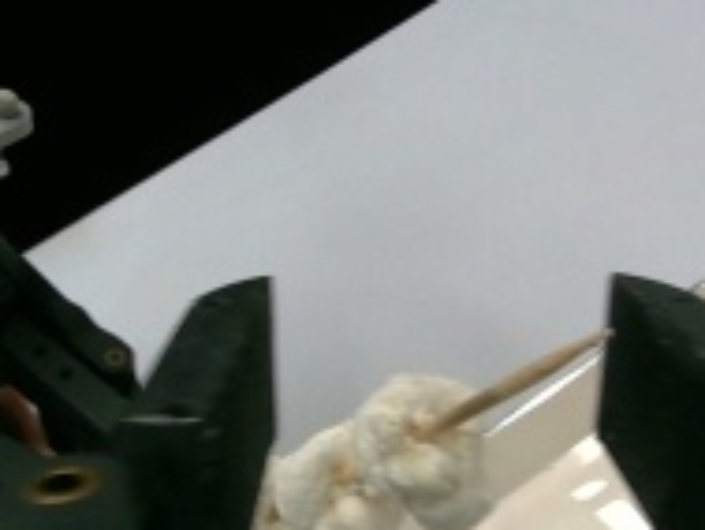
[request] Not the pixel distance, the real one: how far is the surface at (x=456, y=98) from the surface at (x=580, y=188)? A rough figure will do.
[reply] 12 centimetres
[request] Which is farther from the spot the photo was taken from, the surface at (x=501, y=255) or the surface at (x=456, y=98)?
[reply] The surface at (x=456, y=98)
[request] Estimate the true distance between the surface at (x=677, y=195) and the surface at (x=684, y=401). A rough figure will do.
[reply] 23 centimetres
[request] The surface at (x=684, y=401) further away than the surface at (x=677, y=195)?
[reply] No
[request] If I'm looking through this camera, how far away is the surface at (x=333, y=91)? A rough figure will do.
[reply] 50 centimetres
